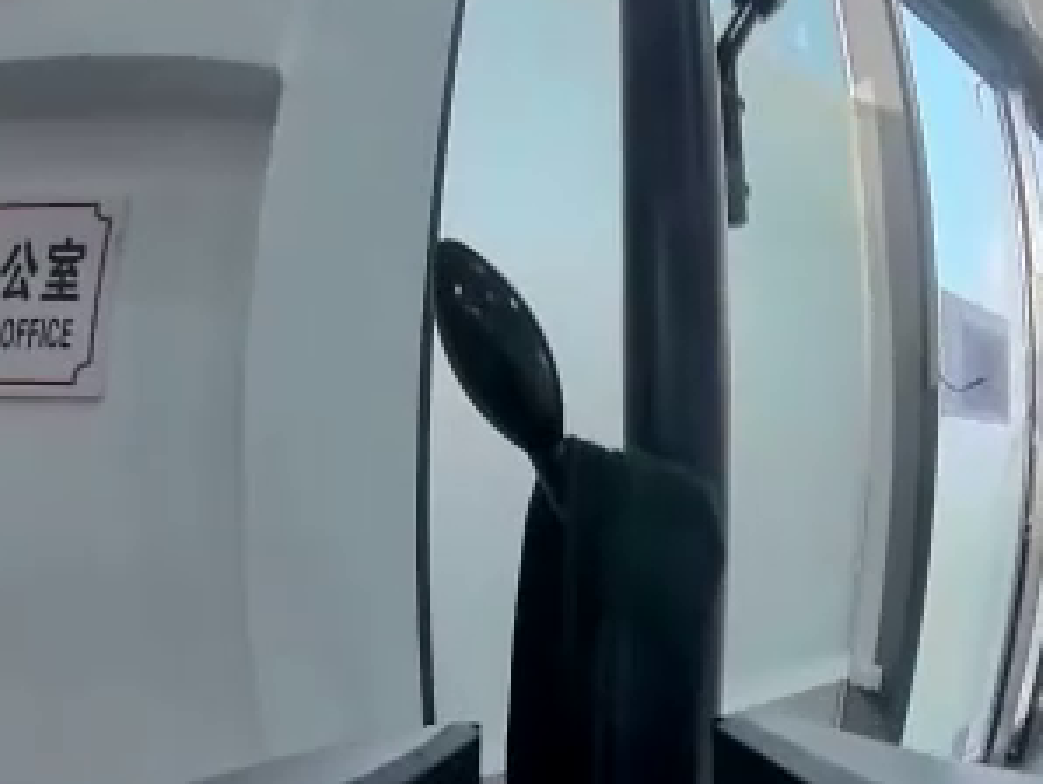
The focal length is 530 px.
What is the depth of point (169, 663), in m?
0.251
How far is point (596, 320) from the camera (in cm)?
72.3
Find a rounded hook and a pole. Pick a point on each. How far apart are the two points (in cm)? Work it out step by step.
Rounded hook: at (495, 337), depth ~ 9.4 cm
Pole: at (673, 106), depth ~ 10.6 cm
Difference in the image plane ~ 6.9 cm
Depth difference = 10.6 - 9.4 = 1.2 cm
Total distance = sqrt(difference in the image plane**2 + depth difference**2) = sqrt(6.9**2 + 1.2**2) = 7.0 cm
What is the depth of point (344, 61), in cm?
24.4
